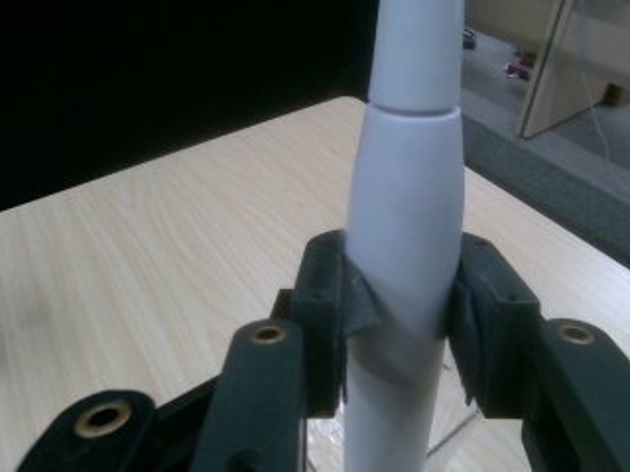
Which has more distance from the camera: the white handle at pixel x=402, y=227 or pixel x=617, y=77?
pixel x=617, y=77
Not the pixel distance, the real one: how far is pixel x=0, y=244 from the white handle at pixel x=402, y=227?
approximately 51.0 cm
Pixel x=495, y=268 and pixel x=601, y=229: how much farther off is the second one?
approximately 130.0 cm
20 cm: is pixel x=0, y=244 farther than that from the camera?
yes
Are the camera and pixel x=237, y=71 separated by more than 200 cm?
no
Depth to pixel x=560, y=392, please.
approximately 5.8 cm
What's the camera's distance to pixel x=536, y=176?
approximately 159.9 cm
